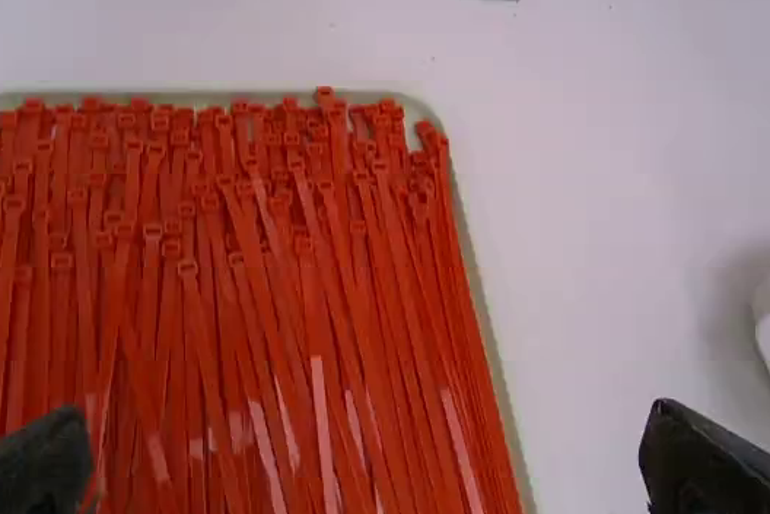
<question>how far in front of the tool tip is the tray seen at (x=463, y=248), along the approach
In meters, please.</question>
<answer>0.215 m.</answer>
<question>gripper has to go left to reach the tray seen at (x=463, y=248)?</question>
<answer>No.</answer>
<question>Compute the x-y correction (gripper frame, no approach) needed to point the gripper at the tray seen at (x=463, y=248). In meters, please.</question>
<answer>Right: 0.055 m, down: 0.082 m.</answer>
